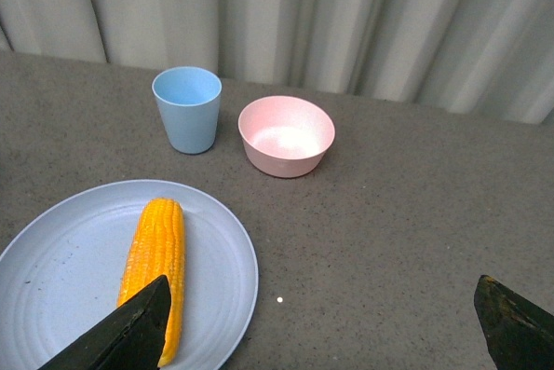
[request] Give the along-axis distance from the fingertip plane to the bowl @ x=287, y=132. (Unit: millimetres) Return JSON.
[reply] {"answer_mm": 412}
[request] How big is the sideways gap from the hand to the cup, and which way, in millimetres? Return JSON. Count right as positive.
[reply] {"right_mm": -129}
[request] If the end effector travels 400 mm straight along where it's pointed, does it stop short of the corn? Return JSON.
[reply] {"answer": false}
[request] How far are the pincers' tips from the plate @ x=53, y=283, in millimetres? Return JSON.
[reply] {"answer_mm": 317}
[request] Does the corn lie on the left-hand or right-hand side of the gripper? Return JSON.
[reply] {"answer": "left"}
[request] How far past the fingertips, in the pointing direction, is the cup, in millimetres? Return JSON.
[reply] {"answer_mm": 388}
